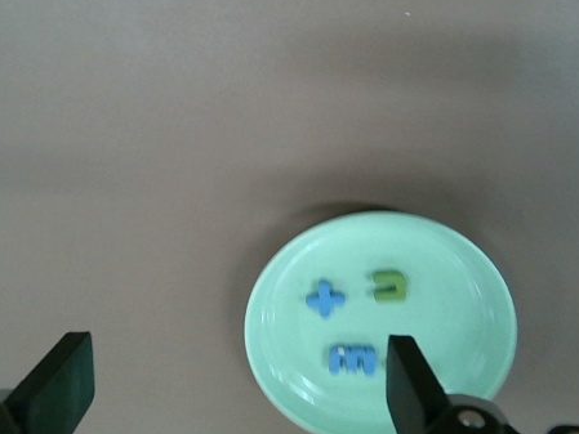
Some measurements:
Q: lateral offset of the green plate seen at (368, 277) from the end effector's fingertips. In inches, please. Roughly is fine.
Approximately 3 inches right.
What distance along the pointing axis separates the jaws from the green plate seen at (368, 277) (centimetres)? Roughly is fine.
22 centimetres or so.
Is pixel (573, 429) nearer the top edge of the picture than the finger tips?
No.
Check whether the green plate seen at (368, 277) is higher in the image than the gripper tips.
Yes.
